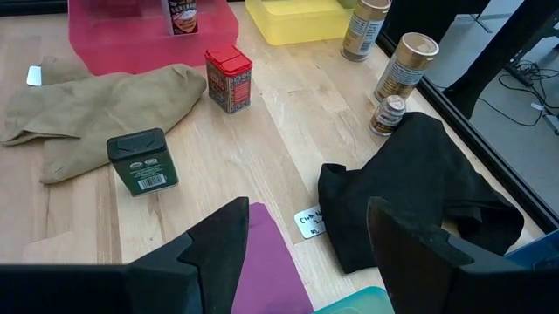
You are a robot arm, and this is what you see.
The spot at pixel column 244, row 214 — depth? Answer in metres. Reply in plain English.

The depth is 0.092 meters.

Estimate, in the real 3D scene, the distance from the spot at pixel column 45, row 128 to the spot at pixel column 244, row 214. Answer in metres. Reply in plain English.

That's roughly 0.409 meters.

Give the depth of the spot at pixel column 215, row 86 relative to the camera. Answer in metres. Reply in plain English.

Looks like 0.435 meters.

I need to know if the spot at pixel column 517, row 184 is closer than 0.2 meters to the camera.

No

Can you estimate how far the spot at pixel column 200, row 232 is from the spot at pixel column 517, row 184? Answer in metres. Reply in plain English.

Close to 0.514 meters.

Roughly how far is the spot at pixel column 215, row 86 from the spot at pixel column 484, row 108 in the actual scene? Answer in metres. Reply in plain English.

It's about 2.133 meters.

